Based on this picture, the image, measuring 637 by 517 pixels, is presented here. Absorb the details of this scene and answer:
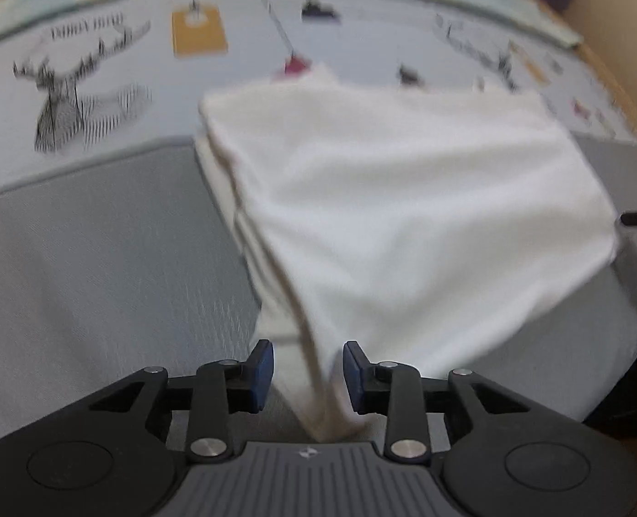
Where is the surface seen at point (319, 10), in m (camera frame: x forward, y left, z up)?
(0.367, -0.003, 0.333)

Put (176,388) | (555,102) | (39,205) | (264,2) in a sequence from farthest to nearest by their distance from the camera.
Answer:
1. (555,102)
2. (264,2)
3. (39,205)
4. (176,388)

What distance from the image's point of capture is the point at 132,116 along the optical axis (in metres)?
0.237

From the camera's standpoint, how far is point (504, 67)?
0.441m

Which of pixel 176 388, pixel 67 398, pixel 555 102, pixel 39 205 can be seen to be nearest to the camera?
pixel 176 388

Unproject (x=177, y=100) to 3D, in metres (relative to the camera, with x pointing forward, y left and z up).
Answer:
(0.253, 0.121, 0.137)

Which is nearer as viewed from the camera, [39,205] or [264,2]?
[39,205]

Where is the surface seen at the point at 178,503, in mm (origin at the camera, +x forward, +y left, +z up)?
(42, 23, -41)

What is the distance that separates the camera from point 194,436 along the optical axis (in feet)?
0.202

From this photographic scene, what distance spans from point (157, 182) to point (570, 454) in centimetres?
26.0

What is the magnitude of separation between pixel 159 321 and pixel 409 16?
1.772 feet

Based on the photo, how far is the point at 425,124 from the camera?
0.950 feet

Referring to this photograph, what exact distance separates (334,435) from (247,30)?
393 mm

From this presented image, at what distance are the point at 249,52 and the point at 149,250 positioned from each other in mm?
231

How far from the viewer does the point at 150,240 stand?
205 millimetres

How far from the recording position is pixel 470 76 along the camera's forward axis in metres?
0.384

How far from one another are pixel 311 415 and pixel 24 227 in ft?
0.794

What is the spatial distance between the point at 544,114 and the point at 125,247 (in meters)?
0.524

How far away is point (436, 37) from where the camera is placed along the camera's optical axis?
412 mm

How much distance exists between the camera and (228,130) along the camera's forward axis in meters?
0.238

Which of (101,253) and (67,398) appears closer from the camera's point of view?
(67,398)

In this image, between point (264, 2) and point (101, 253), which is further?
point (264, 2)

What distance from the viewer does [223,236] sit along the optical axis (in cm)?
21.8
